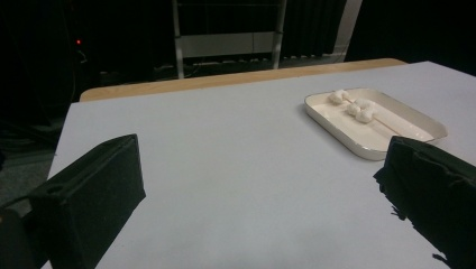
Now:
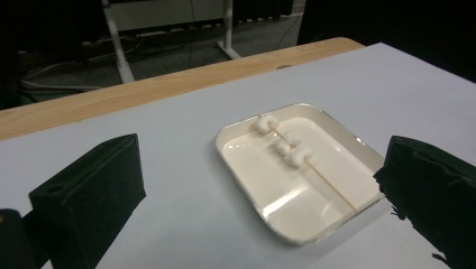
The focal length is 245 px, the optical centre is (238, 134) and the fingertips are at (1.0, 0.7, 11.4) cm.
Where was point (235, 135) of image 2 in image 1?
[316, 102]
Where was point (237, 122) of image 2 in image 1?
[318, 94]
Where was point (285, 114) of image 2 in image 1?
[353, 95]
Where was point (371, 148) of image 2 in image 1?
[425, 113]
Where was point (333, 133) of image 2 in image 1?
[392, 108]
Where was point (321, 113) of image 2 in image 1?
[381, 94]
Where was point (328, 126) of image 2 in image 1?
[387, 103]
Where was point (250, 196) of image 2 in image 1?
[340, 130]
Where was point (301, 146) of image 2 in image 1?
[369, 108]
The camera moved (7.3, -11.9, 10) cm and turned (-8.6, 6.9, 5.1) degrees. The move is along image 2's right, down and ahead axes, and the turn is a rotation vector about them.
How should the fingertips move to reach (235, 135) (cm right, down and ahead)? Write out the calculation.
In image 1: (316, 102)
Lens distortion: small
Corrected for the turn = (316, 102) rotated by (8.6, -6.9, -5.1) degrees = (282, 60)
Parallax in y = 60 - 135 = -75 px
Pixels from centre = 60 - 134 = -74 px
Depth = (focal length · move down - pixels from centre · move ahead) / parallax = (245 · (-11.9) - (-74) · 10) / (-75) = (-2915.5 - (-740)) / (-75) = -2175.5 / (-75) = 29.0 cm
Right of the camera = (x - centre x) · depth / focal length = (235 - 238) · 29.0 / 245 = -0.4 cm
Down from the camera = (y - centre y) · depth / focal length = (135 - 134) · 29.0 / 245 = 0.1 cm
Offset = (right, down, depth) - fingertips = (-0.4, 0.1, 29.0) - (1.0, 0.7, 11.4) = (-1.4, -0.6, 17.6) cm
Between the fingers? no
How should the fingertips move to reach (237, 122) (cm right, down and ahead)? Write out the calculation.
In image 1: (318, 94)
Lens distortion: small
Corrected for the turn = (318, 94) rotated by (8.6, -6.9, -5.1) degrees = (283, 51)
Parallax in y = 51 - 122 = -71 px
Pixels from centre = 51 - 134 = -83 px
Depth = (focal length · move down - pixels from centre · move ahead) / parallax = (245 · (-11.9) - (-83) · 10) / (-71) = (-2915.5 - (-830)) / (-71) = -2085.5 / (-71) = 29.4 cm
Right of the camera = (x - centre x) · depth / focal length = (237 - 238) · 29.4 / 245 = -0.1 cm
Down from the camera = (y - centre y) · depth / focal length = (122 - 134) · 29.4 / 245 = -1.4 cm
Offset = (right, down, depth) - fingertips = (-0.1, -1.4, 29.4) - (1.0, 0.7, 11.4) = (-1.1, -2.1, 18.0) cm
Between the fingers? no
